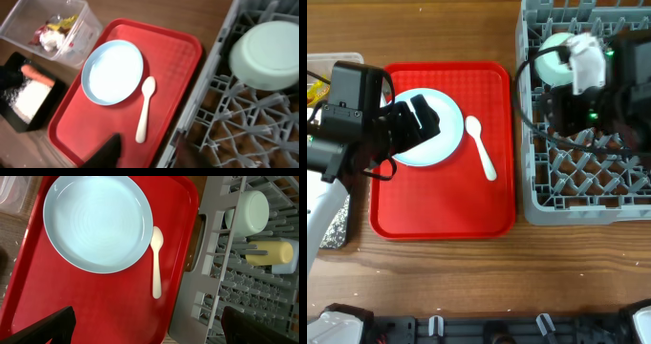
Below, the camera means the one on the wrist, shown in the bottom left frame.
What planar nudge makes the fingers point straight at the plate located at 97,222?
Jog 9.4 cm to the left and 1.2 cm up.
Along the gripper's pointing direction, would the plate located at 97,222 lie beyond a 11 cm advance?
Yes
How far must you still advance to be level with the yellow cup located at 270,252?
About 28.1 cm.
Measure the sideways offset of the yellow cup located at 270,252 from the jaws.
Just about 30.8 cm to the right.
